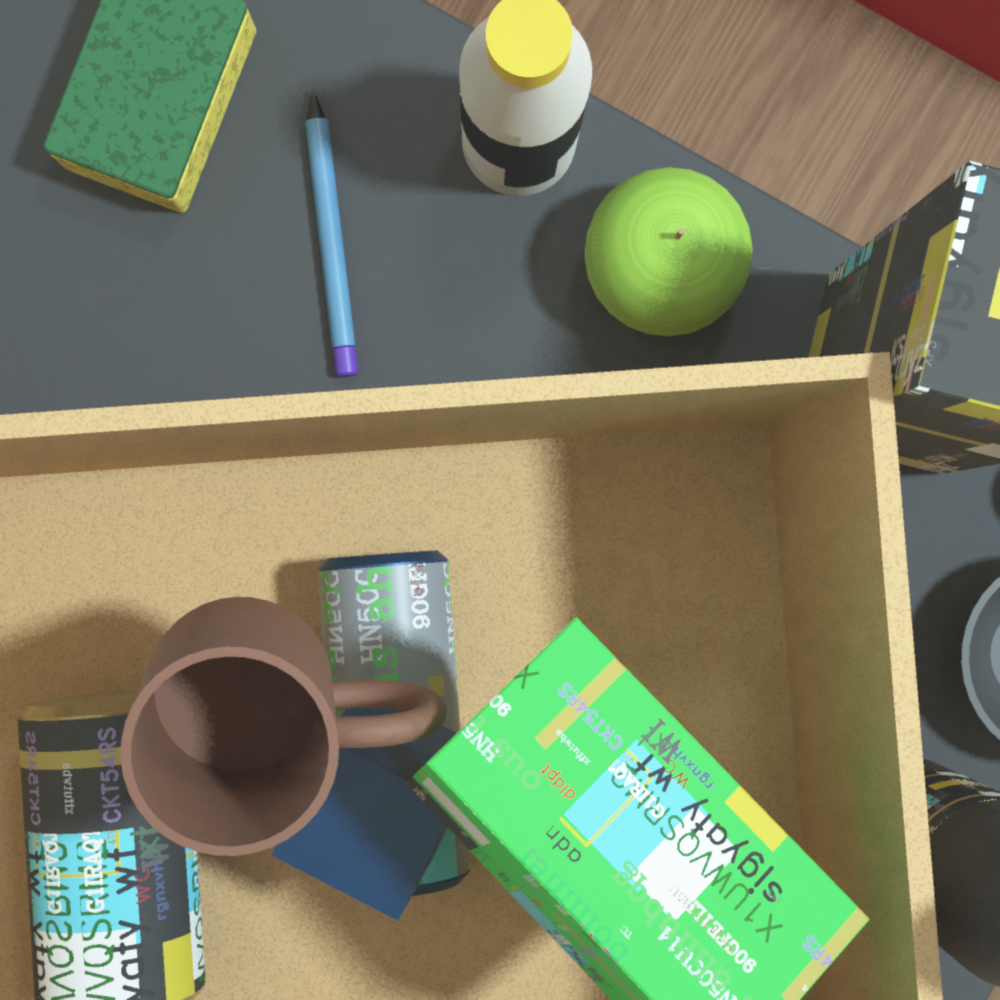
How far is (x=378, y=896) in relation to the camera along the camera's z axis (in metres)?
0.548

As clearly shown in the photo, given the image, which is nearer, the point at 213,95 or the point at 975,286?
the point at 975,286

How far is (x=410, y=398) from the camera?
48.6 cm

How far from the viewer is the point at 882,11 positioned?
4.158 ft

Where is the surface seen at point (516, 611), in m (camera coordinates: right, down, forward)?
(0.007, 0.047, 0.651)

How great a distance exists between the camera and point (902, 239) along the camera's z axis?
53.6 cm

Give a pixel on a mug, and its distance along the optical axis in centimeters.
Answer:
(251, 727), 54.5 centimeters

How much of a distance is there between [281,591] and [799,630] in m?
0.217

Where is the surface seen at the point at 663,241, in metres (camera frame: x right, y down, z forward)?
(0.064, -0.101, 0.598)

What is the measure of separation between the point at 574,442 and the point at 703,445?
2.17 inches

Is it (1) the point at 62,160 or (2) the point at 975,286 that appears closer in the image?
(2) the point at 975,286

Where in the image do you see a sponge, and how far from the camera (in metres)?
(151, 94), 0.627 metres

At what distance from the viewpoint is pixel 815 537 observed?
0.581m

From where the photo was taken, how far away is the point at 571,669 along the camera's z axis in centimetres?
48.2

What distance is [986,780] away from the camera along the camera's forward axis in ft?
2.147

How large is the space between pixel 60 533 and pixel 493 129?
0.252 meters

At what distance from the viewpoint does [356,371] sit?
649 mm

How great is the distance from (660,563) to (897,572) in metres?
0.176

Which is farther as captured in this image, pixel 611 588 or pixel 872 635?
pixel 611 588
